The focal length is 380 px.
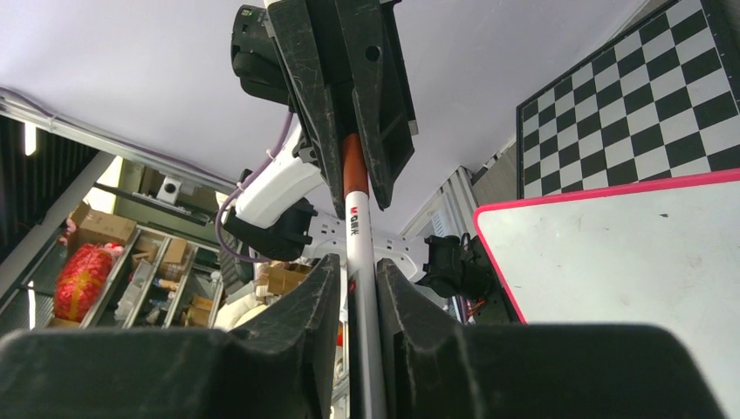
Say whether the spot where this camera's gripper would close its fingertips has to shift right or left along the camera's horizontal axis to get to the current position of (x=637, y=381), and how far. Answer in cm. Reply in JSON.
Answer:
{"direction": "right", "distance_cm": 2.6}

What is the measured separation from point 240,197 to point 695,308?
0.458 m

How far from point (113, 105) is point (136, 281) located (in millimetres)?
2821

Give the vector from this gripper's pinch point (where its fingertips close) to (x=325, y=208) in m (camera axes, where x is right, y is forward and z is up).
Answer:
(-0.095, 0.768, 0.032)

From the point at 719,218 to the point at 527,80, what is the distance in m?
0.591

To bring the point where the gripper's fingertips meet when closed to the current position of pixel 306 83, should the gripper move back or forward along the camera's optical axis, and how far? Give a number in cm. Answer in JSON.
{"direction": "forward", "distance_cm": 4.4}

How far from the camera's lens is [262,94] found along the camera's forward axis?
0.324 metres

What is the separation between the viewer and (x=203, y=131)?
30.18 inches

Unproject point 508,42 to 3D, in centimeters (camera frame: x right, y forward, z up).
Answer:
(26.2, 68.8, 31.5)

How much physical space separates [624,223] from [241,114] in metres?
0.672

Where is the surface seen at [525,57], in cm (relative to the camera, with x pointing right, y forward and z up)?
(30.3, 70.8, 29.6)

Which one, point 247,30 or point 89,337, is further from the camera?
point 247,30

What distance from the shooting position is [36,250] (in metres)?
2.940

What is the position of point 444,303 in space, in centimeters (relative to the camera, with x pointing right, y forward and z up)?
(15.8, 75.1, -17.7)

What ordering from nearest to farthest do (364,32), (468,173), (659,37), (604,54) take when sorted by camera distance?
(364,32)
(659,37)
(604,54)
(468,173)

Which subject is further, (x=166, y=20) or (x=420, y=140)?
(x=420, y=140)

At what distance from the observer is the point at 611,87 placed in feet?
1.831

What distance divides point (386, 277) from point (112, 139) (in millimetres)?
852

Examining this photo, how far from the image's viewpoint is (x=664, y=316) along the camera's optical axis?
284 millimetres

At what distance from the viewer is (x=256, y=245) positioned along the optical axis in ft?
1.710

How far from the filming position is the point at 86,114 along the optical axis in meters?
0.734

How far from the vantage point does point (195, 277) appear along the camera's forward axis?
10.955ft

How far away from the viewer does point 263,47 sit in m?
0.282

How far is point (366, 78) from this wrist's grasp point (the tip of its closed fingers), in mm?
94

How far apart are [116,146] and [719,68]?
0.976 meters

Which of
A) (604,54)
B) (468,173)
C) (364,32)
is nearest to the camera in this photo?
(364,32)

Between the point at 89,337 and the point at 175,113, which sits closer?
the point at 89,337
